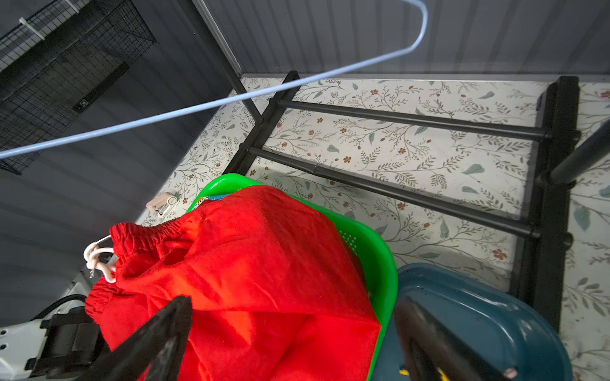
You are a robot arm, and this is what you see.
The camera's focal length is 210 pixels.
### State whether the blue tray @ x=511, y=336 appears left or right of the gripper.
right

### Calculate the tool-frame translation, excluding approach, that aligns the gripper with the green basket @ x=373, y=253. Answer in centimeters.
9.8 cm right; 10.5 cm down

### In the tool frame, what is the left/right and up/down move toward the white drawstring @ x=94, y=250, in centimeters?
22.3 cm left; 7.5 cm down

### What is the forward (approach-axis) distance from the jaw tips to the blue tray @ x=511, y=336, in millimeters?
~92 mm

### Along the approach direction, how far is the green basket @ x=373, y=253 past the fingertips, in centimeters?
~14.8 cm

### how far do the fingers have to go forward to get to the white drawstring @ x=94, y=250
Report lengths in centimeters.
~11.6 cm

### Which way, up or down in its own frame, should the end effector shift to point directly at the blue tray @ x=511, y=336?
down

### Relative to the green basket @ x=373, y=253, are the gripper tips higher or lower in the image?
lower

